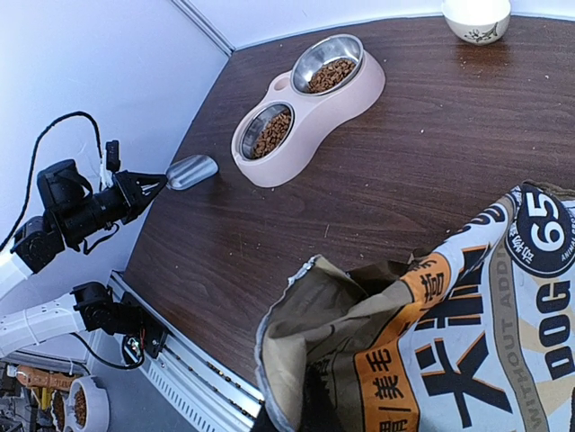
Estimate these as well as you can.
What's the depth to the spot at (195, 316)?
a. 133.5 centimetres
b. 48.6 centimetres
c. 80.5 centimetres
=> b
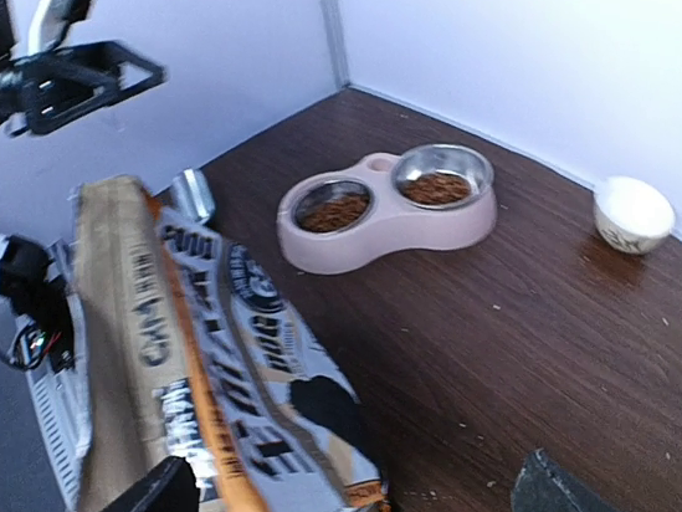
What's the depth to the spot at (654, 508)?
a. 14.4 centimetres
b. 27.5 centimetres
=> b
